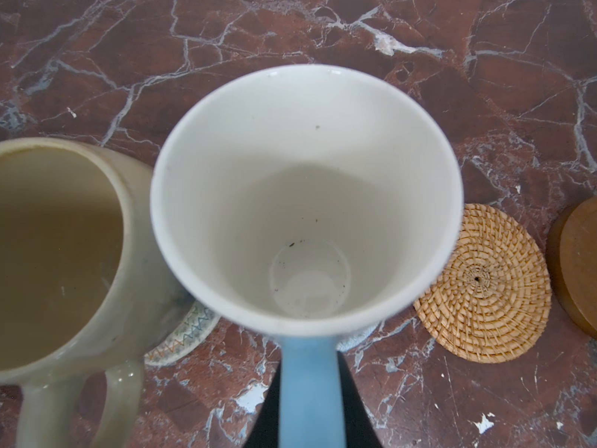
Q: Give me the depth of the beige cup at pixel [34, 252]. I need it in centimeters.
A: 14.0
Q: If you measured straight from the beige cup at pixel [34, 252] to the spot at pixel [487, 211] with a ruler, what would you get (centimeters)?
A: 28.9
Q: I want to know how far the cream woven coaster at pixel [185, 337] is from the camera. I need it in centimeters.
A: 17.5
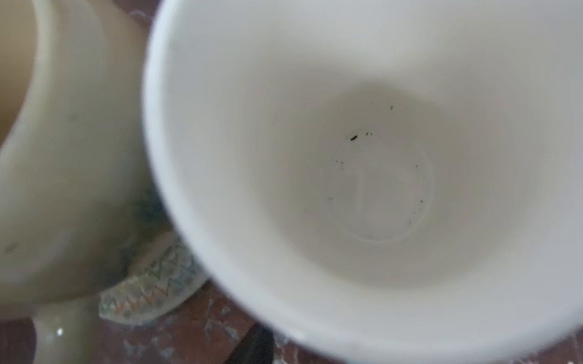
Q: Give me the depth of the spot at pixel [62, 317]. I need it in centimeters.
A: 11.3
Q: If you measured straight from the spot at pixel [115, 322] to the spot at pixel [117, 70] with a ruler, what would you get (centimeters)?
A: 11.9
Q: I want to know how far the spot at pixel [33, 100] is from the camera. I need it in centimeters.
A: 7.7
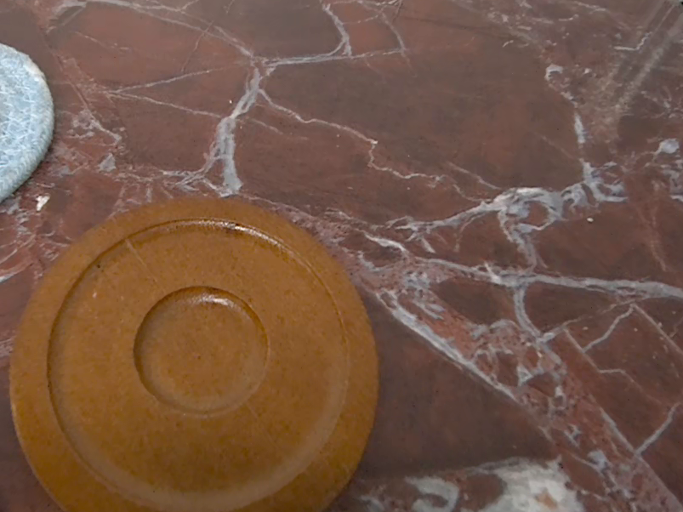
Q: Give me the depth of the amber coaster at pixel [196, 377]. I need it in centimeters.
A: 16.9
Q: If you measured straight from the spot at pixel [679, 396] to the amber coaster at pixel [196, 377] with a ruler, what would you get (centimeters)?
A: 16.3
Q: I want to know how far the spot at pixel [372, 246] is from the camera. I need it in centimeters.
A: 22.2
